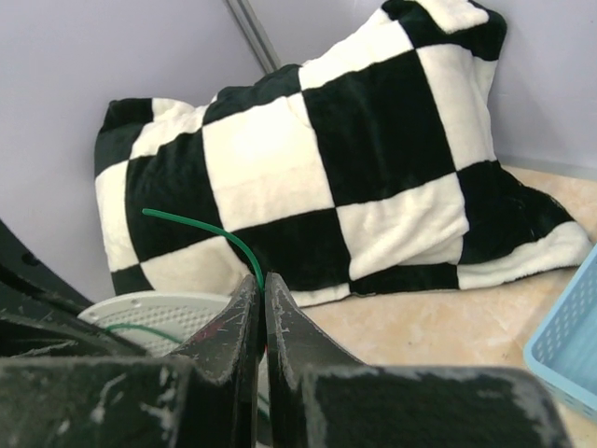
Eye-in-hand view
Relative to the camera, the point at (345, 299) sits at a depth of 22 inches.
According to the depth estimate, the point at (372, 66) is 19 inches from the camera.
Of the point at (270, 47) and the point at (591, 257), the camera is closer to the point at (591, 257).
